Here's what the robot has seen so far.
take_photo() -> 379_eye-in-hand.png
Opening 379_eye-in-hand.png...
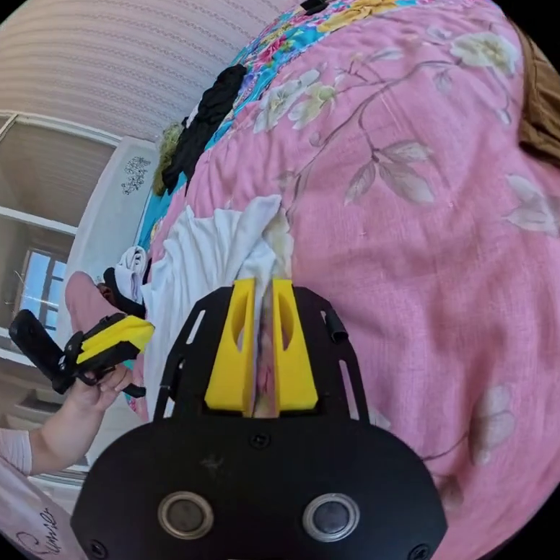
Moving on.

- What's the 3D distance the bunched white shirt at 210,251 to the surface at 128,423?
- 191.2 centimetres
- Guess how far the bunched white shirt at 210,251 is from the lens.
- 34.6 centimetres
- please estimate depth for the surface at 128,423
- 115.6 centimetres
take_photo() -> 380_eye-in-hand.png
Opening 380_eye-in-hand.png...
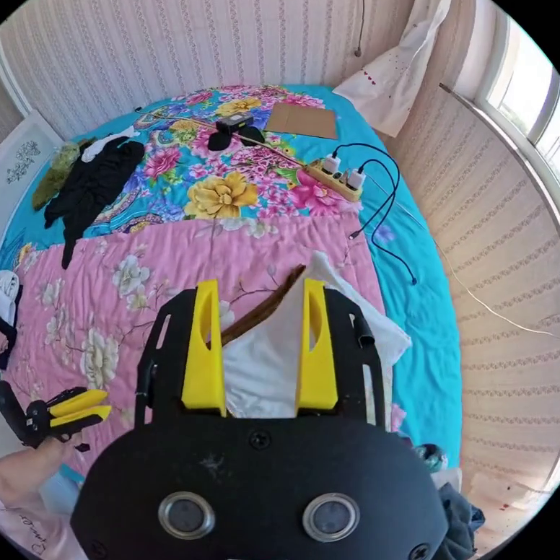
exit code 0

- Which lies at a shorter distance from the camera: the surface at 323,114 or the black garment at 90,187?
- The black garment at 90,187
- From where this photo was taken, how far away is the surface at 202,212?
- 63.8 centimetres
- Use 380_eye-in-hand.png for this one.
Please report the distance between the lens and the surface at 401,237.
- 63.6 centimetres
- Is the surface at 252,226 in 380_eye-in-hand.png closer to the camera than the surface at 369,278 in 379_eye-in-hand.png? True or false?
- False
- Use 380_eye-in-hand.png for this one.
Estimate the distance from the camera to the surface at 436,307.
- 55.0 centimetres
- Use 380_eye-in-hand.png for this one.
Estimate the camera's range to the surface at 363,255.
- 60.6 centimetres
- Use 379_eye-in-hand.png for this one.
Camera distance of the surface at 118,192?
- 129.6 centimetres
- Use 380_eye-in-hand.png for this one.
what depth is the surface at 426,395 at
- 46.0 centimetres
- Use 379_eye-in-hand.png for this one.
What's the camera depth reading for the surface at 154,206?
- 124.5 centimetres
